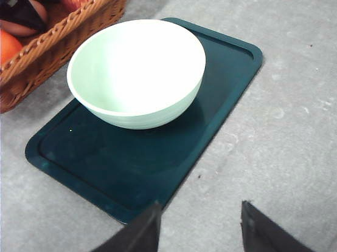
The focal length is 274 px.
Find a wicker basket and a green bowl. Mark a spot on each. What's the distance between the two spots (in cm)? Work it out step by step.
Wicker basket: at (55, 43), depth ≈ 30.0 cm
Green bowl: at (137, 73), depth ≈ 31.8 cm
Difference in the image plane ≈ 8.9 cm
Depth difference = 31.8 - 30.0 = 1.8 cm
Total distance = sqrt(difference in the image plane^2 + depth difference^2) = sqrt(8.9^2 + 1.8^2) = 9.1 cm
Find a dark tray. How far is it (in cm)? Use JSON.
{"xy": [201, 127], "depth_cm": 29.7}
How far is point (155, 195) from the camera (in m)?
0.257
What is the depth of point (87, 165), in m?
0.277
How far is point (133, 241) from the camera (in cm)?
8.9
